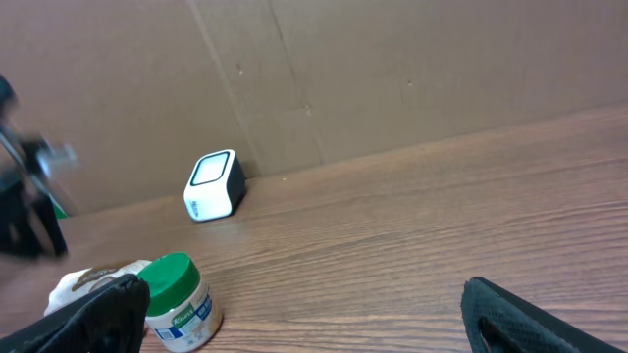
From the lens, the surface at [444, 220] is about 38.7 cm away.
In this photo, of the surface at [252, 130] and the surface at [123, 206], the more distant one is the surface at [123, 206].
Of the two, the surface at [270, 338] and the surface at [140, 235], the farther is the surface at [140, 235].
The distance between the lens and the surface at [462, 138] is 56.2 cm.
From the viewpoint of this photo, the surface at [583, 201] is 34.2 cm away.
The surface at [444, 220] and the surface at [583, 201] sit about 14.2 cm from each other.
